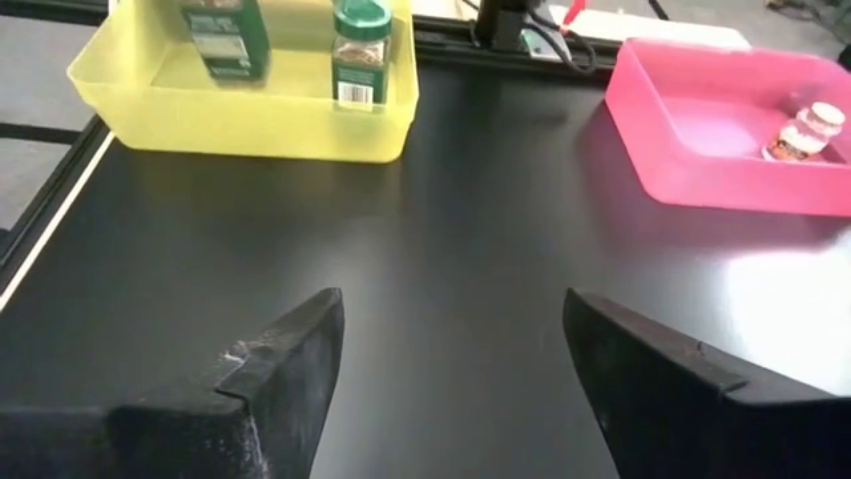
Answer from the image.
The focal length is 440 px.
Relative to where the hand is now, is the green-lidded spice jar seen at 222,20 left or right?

Left.

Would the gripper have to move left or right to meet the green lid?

Left.

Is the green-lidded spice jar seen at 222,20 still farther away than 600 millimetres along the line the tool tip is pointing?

No.

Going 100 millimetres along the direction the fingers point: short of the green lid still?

Yes.

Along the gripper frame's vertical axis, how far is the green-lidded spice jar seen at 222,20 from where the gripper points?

Up: 99 millimetres.

